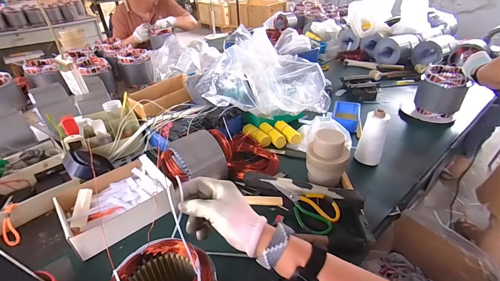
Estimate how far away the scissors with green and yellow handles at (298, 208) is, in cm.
67.6
